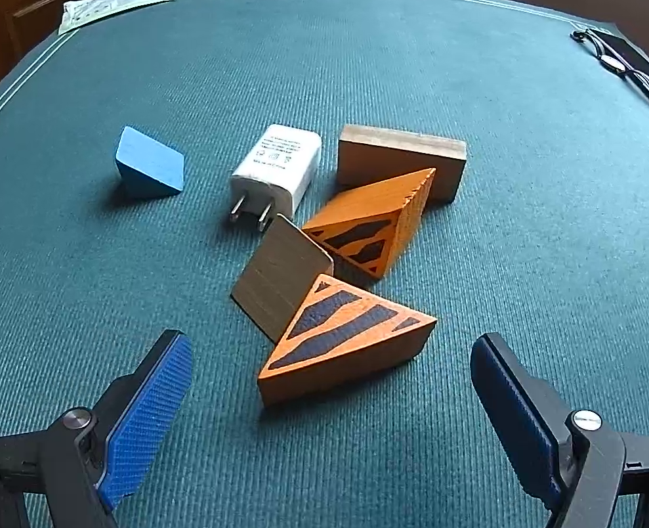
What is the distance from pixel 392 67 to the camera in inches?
10.64

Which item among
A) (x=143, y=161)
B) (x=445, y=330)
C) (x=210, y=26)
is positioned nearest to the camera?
(x=445, y=330)

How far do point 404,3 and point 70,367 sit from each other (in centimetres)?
43.8

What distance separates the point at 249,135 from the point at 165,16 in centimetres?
25.2

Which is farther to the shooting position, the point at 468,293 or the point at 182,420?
the point at 468,293

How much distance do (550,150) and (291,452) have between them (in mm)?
225

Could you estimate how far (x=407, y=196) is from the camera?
13.7 centimetres

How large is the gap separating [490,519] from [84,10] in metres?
0.583

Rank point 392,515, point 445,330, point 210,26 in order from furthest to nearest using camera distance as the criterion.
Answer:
point 210,26
point 445,330
point 392,515

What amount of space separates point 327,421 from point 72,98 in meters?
0.287

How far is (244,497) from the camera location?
4.46 inches

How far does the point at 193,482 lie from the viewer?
115 mm

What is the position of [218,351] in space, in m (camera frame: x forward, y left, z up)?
(0.143, 0.039, -0.032)

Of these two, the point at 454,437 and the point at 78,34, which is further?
the point at 78,34

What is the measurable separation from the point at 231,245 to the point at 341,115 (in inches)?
4.45

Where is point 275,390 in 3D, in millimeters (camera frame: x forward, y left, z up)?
(123, 15, -40)

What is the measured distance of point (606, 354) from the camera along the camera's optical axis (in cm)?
14.1

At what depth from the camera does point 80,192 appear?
0.188 metres

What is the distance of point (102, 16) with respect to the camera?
0.343m

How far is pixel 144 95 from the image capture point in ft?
0.804

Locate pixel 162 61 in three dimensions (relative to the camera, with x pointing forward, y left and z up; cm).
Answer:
(27.5, 13.1, 15.9)

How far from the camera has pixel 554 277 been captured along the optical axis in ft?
0.541

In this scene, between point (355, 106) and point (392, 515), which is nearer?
point (392, 515)
